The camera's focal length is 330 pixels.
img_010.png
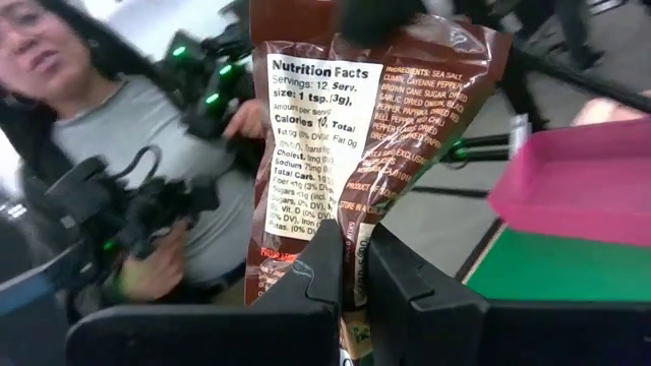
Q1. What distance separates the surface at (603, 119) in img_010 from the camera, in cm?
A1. Approx. 60.5 cm

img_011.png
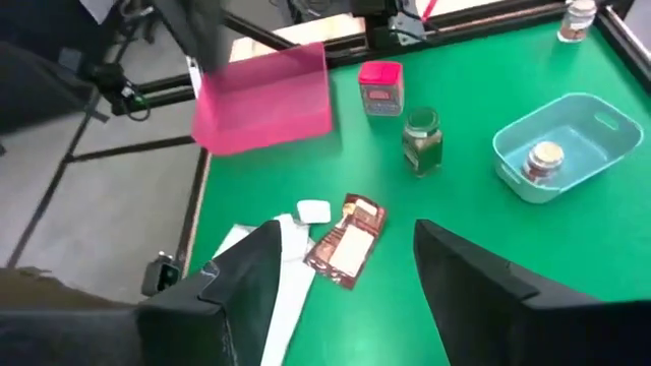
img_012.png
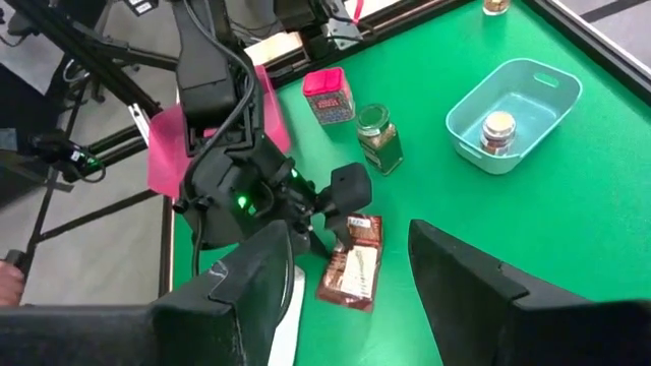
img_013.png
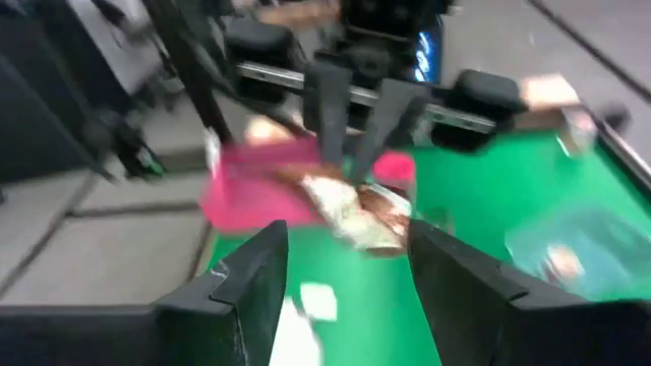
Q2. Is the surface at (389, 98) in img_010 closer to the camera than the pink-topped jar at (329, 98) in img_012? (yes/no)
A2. Yes

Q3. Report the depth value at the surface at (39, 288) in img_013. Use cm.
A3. Approx. 167.6 cm

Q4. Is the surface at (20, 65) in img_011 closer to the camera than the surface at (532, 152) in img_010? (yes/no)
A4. No

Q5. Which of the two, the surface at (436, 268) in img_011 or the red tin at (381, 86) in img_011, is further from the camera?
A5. The red tin at (381, 86) in img_011

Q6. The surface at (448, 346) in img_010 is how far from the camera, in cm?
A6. Approx. 4.7 cm

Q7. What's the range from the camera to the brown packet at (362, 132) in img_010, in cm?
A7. Approx. 10.0 cm

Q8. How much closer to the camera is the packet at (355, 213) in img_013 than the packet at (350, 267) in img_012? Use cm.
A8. 27.3 cm

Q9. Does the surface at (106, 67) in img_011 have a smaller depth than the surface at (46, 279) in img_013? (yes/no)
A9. Yes

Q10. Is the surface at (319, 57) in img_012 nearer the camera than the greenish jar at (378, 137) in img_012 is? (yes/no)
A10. No

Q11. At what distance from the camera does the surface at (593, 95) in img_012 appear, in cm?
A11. Approx. 45.3 cm

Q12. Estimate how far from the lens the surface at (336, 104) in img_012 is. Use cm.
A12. Approx. 54.1 cm

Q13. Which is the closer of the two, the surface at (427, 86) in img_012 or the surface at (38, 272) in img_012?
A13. The surface at (427, 86) in img_012

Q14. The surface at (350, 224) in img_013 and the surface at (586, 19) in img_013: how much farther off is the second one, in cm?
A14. Approx. 260.7 cm

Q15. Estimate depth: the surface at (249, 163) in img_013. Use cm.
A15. Approx. 70.8 cm

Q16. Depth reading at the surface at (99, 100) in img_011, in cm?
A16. Approx. 235.7 cm

